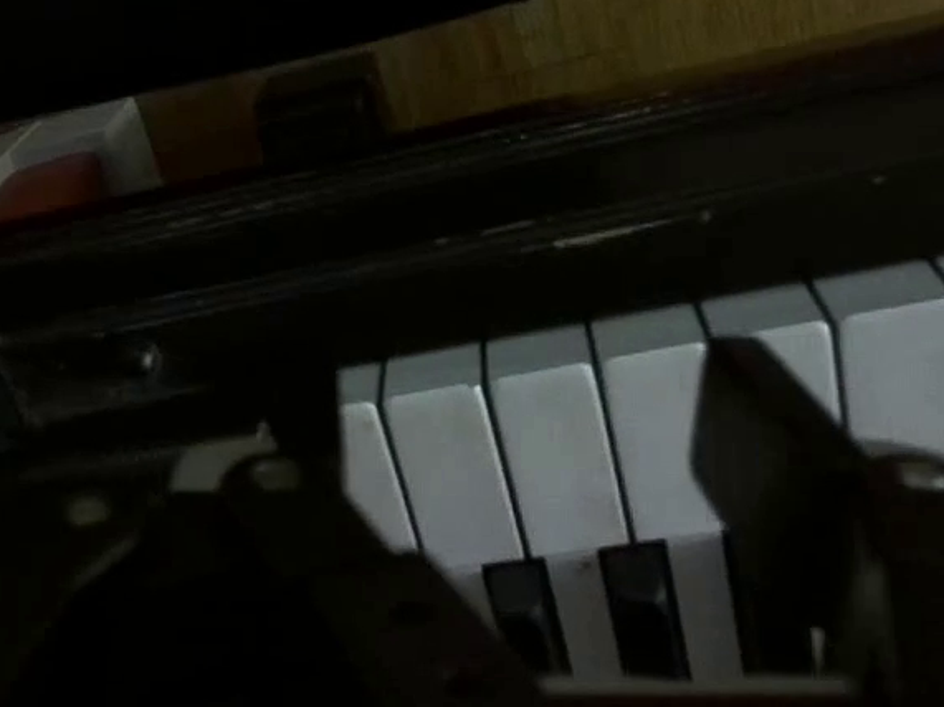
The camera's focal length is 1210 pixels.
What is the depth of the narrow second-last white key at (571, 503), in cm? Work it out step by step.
Physical span ≈ 2.2 cm
Opposite edges: (519, 515), (619, 494)
Span in pixels = √((619 − 519)² + (515 − 494)²) = 102 px
Distance from the camera = focal length × physical span / span in pixels = 1210 × 2.2 / 102 = 26.1 cm
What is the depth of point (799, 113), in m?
0.280
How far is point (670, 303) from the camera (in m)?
0.262
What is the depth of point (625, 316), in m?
0.265
